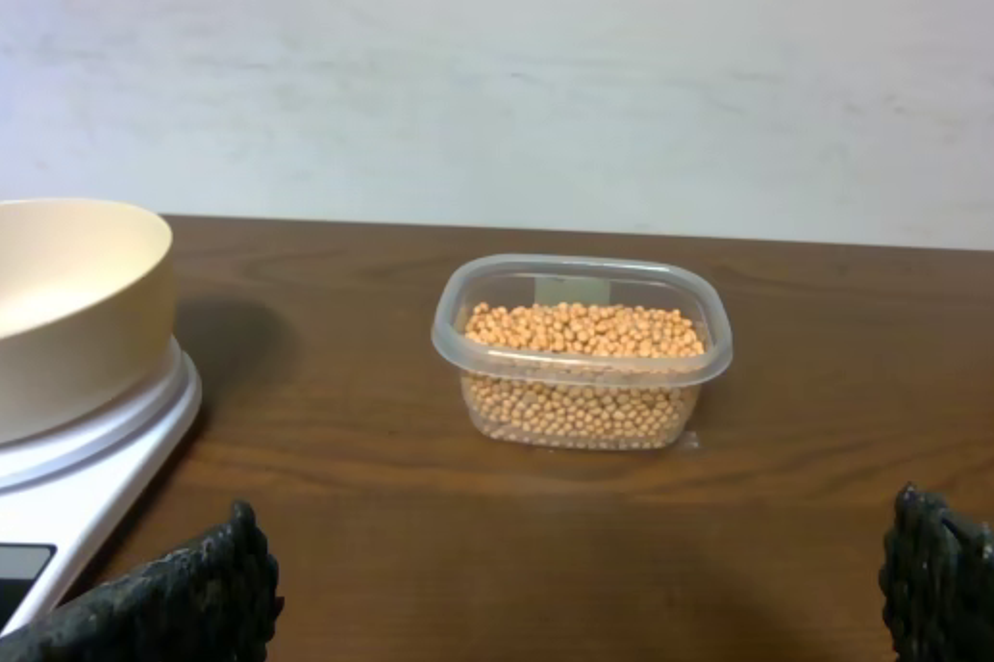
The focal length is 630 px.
The bowl seen at column 35, row 289 is positioned to the gripper's left.
Only counting the approach direction, the bowl seen at column 35, row 289 is forward of the fingertip plane by 10.1 inches.
